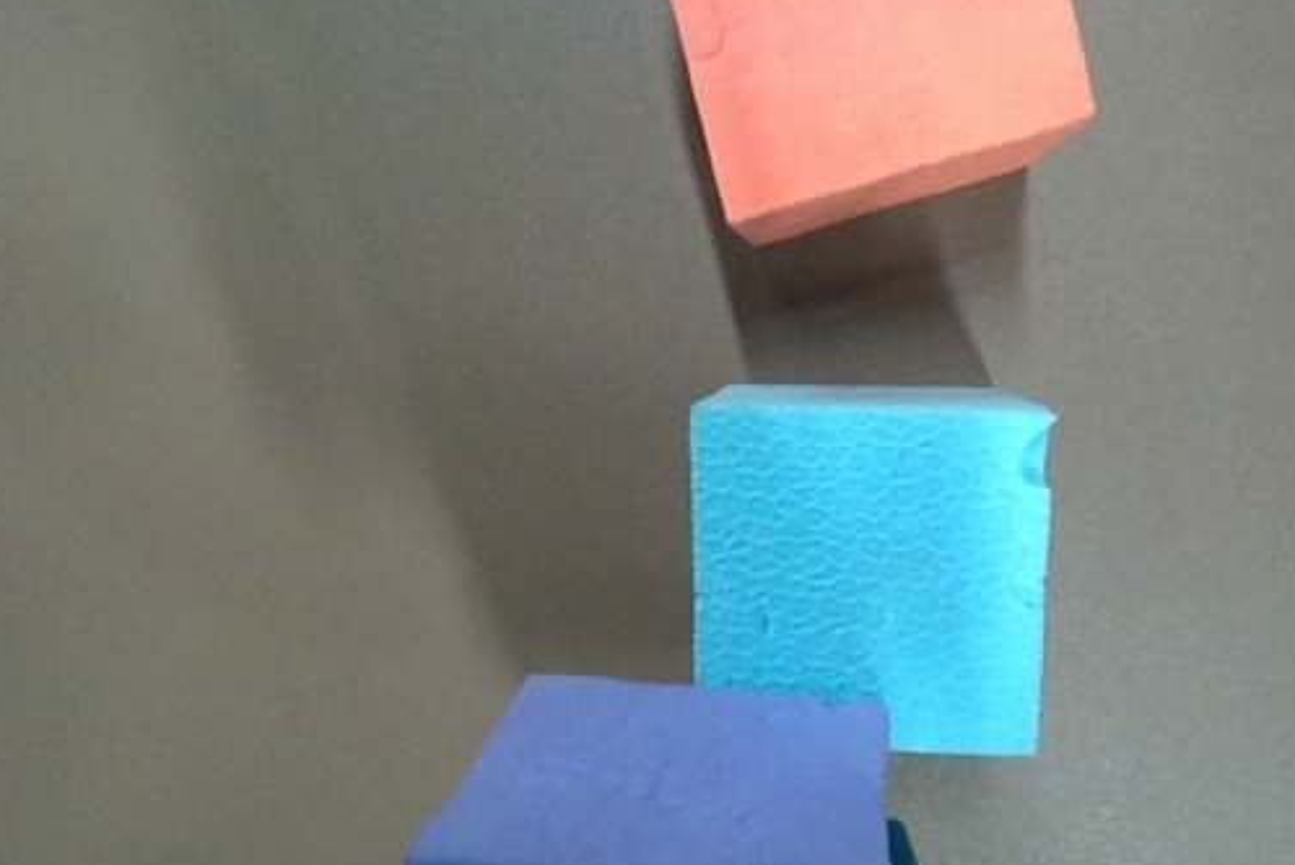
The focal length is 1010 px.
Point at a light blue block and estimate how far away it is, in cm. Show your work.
Position in the image: (868, 520)
Endpoints: (697, 561), (1044, 573)
Apparent size = sqrt((1044 - 697)^2 + (573 - 561)^2) = 347 px
Real size ≈ 5.7 cm
Depth = focal length * real size / apparent size = 1010 * 5.7 / 347 = 16.6 cm
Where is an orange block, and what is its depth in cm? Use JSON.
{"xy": [878, 35], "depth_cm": 15.2}
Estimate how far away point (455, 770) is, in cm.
24.8
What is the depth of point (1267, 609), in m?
0.22
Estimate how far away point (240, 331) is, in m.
0.23
